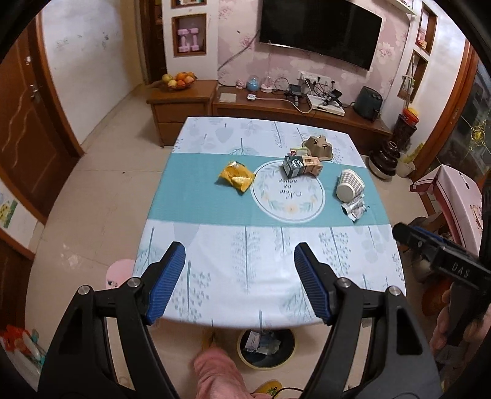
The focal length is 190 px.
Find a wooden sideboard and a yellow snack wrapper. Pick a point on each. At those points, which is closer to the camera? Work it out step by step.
Wooden sideboard: pixel (367, 135), depth ≈ 153.5 cm
Yellow snack wrapper: pixel (236, 173), depth ≈ 50.4 cm
Compare the depths: 50.4 < 153.5
Closer: yellow snack wrapper
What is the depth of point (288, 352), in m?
0.59
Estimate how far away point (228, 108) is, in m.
1.46
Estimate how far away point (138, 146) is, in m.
1.64
